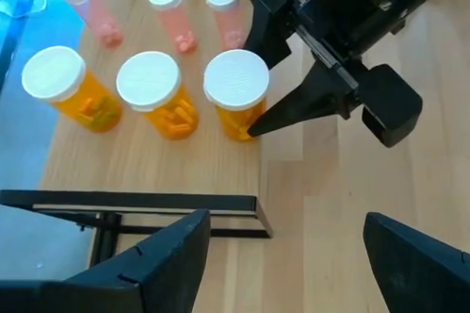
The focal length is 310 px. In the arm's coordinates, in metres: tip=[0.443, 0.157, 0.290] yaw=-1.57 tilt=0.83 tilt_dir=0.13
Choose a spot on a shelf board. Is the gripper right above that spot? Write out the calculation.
Shelf board: at (80, 155)
Going straight down, the gripper lands at: (304, 297)
Offset right in the picture ≈ -0.194 m
Offset up in the picture ≈ 0.110 m
Picture right, in the arm's axes = (cos(yaw), sin(yaw)) = (cos(-1.57), sin(-1.57)) = (0.001, -1.000)
Picture up, in the arm's axes = (-sin(yaw), cos(yaw)) = (1.000, 0.001)
Move = offset right × picture right + offset up × picture up = -0.194 × (0.001, -1.000) + 0.110 × (1.000, 0.001) = (0.110, 0.194) m
New position = tip + move = (0.443, 0.157) + (0.110, 0.194) = (0.553, 0.351) m
Distance to move = √(0.110² + 0.194²) = 0.223 m
Lined up (within 0.02 m)? 0.223 ≥ 0.02, so no
